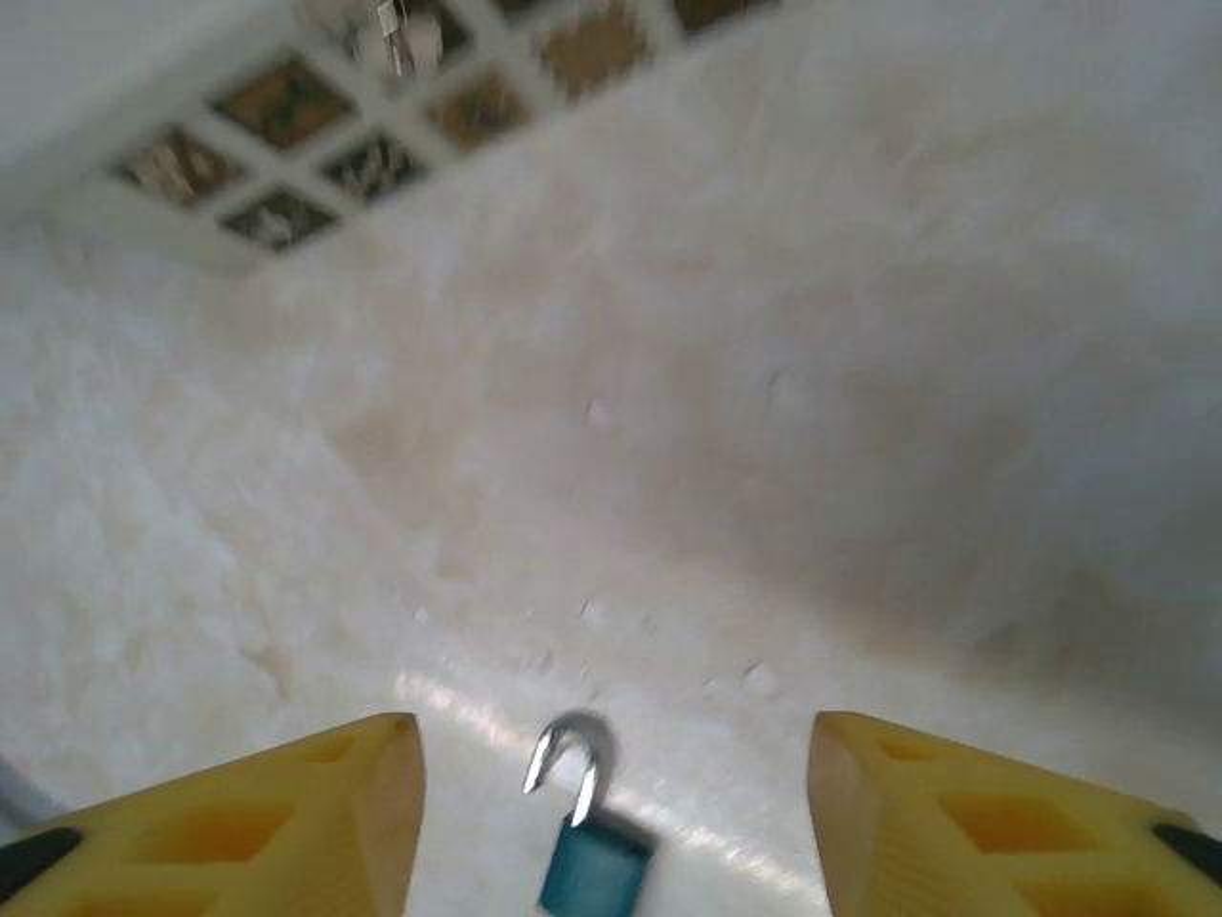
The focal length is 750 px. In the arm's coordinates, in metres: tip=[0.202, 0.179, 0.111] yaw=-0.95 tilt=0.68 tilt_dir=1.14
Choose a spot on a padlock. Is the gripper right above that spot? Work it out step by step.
Padlock: at (592, 870)
Where the gripper would land: (765, 654)
Offset right in the image ≈ -0.043 m
Offset up in the image ≈ -0.054 m
Image right, in the arm's axes = (cos(yaw), sin(yaw)) = (cos(-0.95), sin(-0.95)) = (0.582, -0.813)
Image up, in the arm's axes = (-sin(yaw), cos(yaw)) = (0.813, 0.582)
Move = offset right × image right + offset up × image up = -0.043 × (0.582, -0.813) + (-0.054) × (0.813, 0.582) = (-0.069, 0.004) m
New position = tip + move = (0.202, 0.179) + (-0.069, 0.004) = (0.133, 0.183) m
Distance to move = √((-0.069)² + 0.004²) = 0.069 m
Lined up (within 0.02 m)? 0.069 ≥ 0.02, so no
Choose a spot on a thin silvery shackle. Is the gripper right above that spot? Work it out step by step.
Thin silvery shackle: at (569, 749)
Where the gripper would land: (765, 654)
Offset right in the image ≈ -0.054 m
Offset up in the image ≈ -0.027 m
Image right, in the arm's axes = (cos(yaw), sin(yaw)) = (cos(-0.95), sin(-0.95)) = (0.582, -0.813)
Image up, in the arm's axes = (-sin(yaw), cos(yaw)) = (0.813, 0.582)
Move = offset right × image right + offset up × image up = -0.054 × (0.582, -0.813) + (-0.027) × (0.813, 0.582) = (-0.053, 0.028) m
New position = tip + move = (0.202, 0.179) + (-0.053, 0.028) = (0.149, 0.207) m
Distance to move = √((-0.053)² + 0.028²) = 0.060 m
Lined up (within 0.02 m)? 0.060 ≥ 0.02, so no
